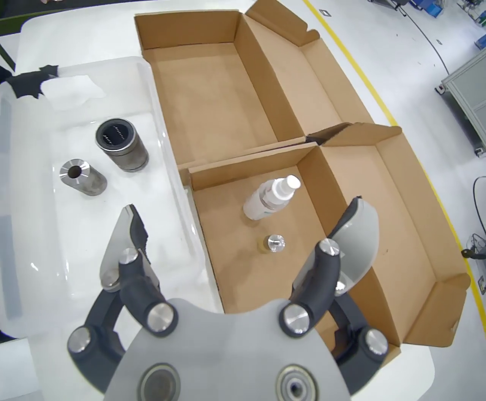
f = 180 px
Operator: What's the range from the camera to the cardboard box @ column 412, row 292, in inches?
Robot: 10.7 inches
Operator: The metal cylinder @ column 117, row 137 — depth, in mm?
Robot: 254 millimeters
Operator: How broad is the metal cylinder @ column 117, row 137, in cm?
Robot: 5.0 centimeters
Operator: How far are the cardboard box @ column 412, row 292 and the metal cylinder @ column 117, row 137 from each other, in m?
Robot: 0.520 meters
